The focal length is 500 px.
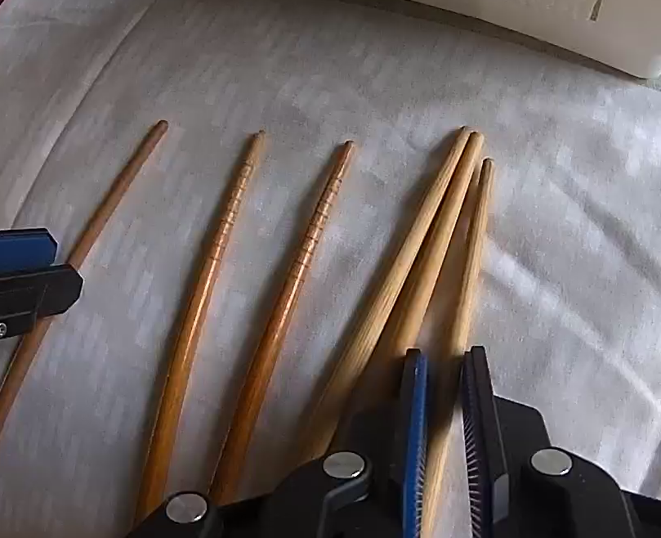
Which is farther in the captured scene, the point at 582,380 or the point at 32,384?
the point at 32,384

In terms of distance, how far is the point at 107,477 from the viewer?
0.475 feet

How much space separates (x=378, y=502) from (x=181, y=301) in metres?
0.10

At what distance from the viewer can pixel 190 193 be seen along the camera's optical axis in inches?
6.36

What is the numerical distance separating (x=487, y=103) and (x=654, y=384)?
0.10 metres

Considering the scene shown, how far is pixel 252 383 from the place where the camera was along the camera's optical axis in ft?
0.45

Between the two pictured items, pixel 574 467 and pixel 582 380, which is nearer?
pixel 574 467

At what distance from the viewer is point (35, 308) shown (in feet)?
0.46

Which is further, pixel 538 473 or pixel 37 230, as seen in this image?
pixel 37 230

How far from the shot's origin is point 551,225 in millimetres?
130

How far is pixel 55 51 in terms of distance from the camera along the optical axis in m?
0.21

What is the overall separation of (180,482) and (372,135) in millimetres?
121

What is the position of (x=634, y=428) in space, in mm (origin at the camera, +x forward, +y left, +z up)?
(110, -77, -44)

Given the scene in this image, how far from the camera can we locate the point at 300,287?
14.2cm

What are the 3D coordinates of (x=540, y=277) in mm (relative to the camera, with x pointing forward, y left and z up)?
(127, -56, -3)

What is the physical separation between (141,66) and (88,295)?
93 mm

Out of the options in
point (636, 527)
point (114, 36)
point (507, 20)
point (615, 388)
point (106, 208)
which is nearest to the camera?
point (636, 527)

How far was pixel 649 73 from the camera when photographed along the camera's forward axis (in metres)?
0.13

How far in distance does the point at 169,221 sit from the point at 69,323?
5.3cm

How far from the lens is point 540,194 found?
13.3 centimetres

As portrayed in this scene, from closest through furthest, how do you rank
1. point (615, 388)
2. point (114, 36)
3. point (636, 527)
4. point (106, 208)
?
1. point (636, 527)
2. point (615, 388)
3. point (106, 208)
4. point (114, 36)

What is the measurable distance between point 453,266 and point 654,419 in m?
0.07

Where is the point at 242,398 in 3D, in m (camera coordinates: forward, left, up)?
(0.135, 0.025, -0.035)
